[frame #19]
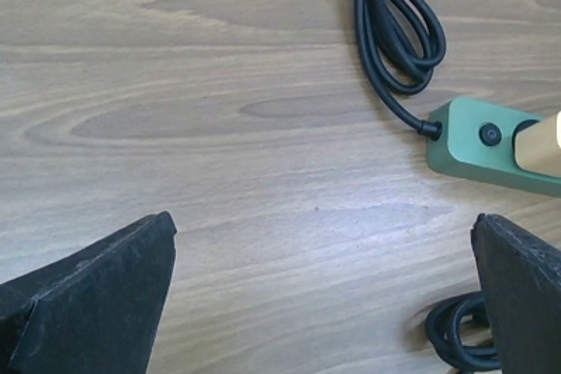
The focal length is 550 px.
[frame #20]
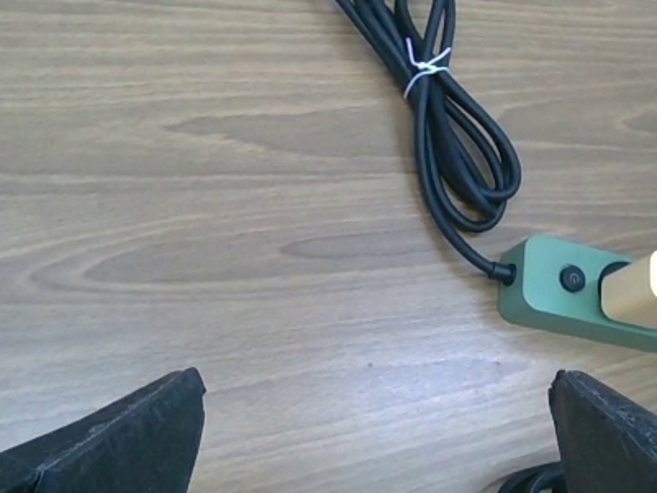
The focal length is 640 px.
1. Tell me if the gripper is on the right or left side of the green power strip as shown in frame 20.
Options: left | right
left
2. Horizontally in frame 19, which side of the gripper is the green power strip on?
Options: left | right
right
